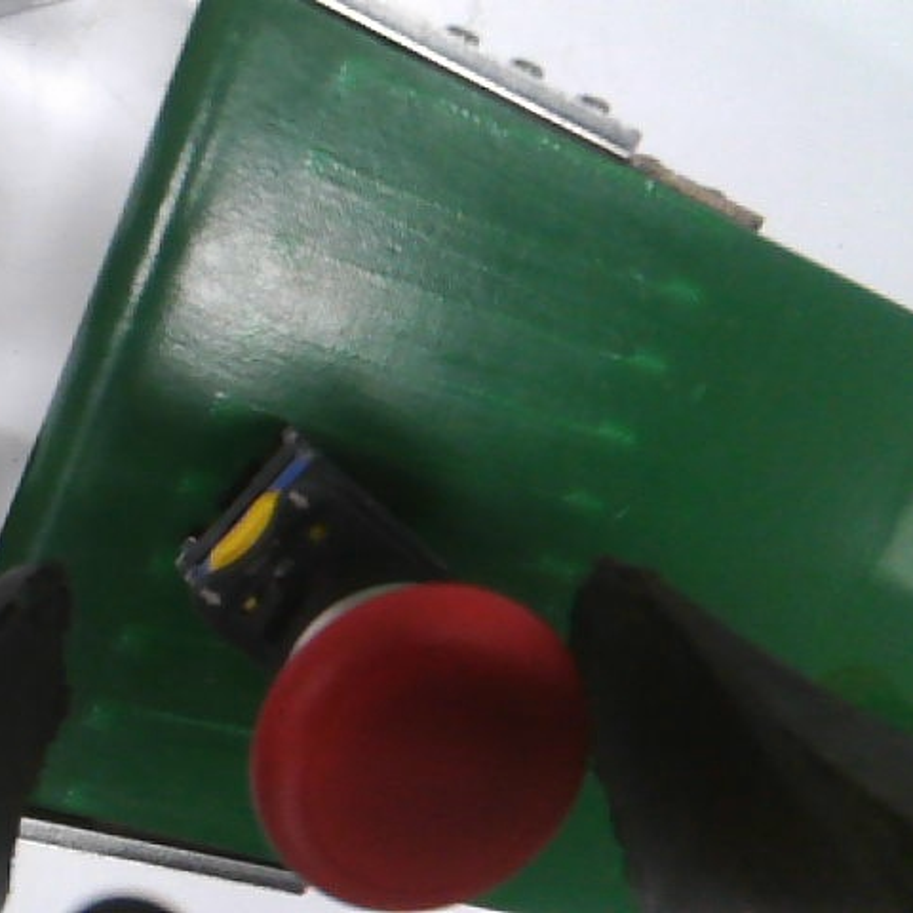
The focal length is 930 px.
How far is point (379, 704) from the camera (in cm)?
10.9
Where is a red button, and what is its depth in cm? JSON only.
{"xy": [421, 740], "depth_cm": 11.0}
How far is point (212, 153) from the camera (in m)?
0.155
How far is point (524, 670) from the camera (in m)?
0.113
